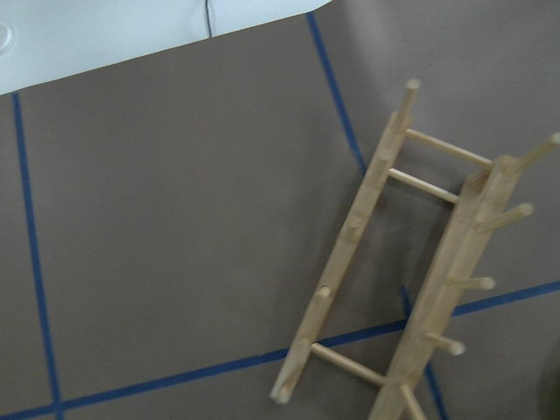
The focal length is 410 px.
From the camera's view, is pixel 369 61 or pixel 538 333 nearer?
pixel 538 333

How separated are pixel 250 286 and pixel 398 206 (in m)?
0.18

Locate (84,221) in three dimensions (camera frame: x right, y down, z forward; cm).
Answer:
(-22.8, 1.1, 47.5)

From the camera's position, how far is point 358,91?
0.48 m

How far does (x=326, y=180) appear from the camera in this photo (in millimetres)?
462

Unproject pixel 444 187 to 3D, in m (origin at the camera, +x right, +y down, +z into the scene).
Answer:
(0.179, -0.027, 0.445)

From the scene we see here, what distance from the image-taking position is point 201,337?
17.41 inches

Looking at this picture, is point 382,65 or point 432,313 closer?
point 432,313

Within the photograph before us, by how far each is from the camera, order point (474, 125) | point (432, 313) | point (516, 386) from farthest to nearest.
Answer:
point (474, 125) → point (516, 386) → point (432, 313)

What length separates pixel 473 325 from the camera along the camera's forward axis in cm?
42.3

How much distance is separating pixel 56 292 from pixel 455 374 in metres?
0.44

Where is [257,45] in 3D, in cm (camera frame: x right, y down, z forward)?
(-2.8, -20.4, 49.6)

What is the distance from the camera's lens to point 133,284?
0.46m

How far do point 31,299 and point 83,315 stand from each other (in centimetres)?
6.6

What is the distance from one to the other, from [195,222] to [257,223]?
0.07m

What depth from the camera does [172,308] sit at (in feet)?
1.48

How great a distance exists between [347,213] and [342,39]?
0.21 metres

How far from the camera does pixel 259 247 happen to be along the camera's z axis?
17.89 inches

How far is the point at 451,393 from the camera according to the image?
0.41 m

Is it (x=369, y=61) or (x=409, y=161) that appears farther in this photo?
(x=369, y=61)

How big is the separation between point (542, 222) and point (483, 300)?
0.11 metres

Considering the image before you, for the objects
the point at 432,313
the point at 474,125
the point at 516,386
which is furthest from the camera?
the point at 474,125

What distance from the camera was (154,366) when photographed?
44.1cm
